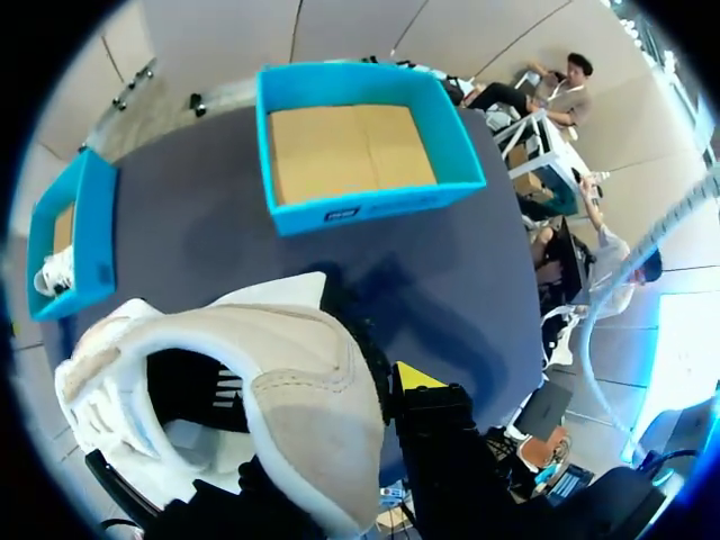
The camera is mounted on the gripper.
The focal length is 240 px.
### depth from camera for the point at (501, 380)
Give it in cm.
56.1 cm from the camera.

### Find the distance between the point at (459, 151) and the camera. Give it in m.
Roughly 0.411 m from the viewpoint.

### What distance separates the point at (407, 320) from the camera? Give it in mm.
It's about 471 mm away.

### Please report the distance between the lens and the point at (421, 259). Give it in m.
Looks like 0.488 m.

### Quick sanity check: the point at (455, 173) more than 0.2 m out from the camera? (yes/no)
Yes.

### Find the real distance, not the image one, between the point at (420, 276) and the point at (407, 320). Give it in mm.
About 94 mm.

